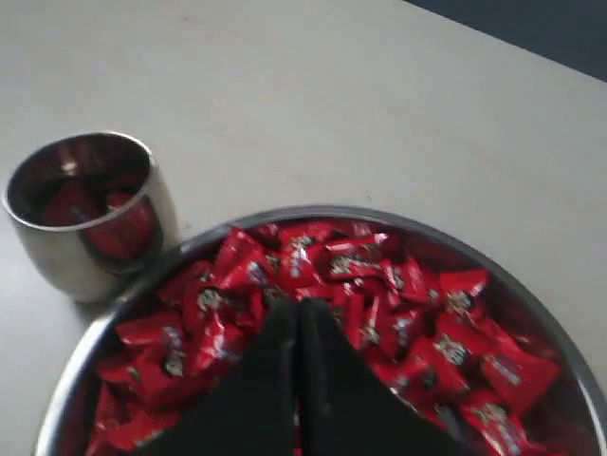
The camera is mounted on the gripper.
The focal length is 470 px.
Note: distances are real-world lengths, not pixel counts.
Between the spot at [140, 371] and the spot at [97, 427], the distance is 1.1 inches.
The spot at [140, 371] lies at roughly 8.1 inches from the camera.
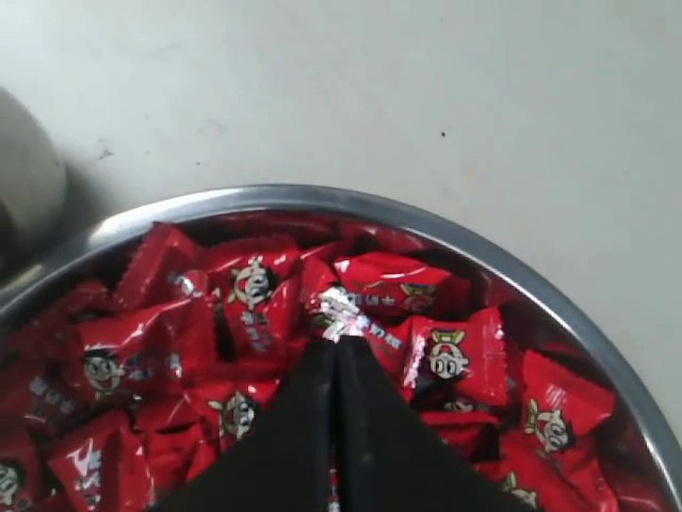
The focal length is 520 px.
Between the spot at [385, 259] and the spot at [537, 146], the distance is 3.3 inches.
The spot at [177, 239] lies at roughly 5.9 inches from the camera.
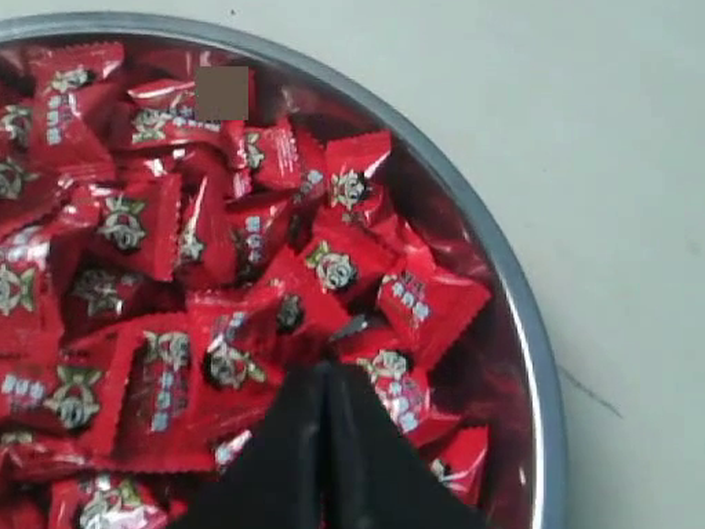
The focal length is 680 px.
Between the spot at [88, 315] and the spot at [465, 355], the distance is 4.3 inches.
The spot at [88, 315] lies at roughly 7.4 inches from the camera.
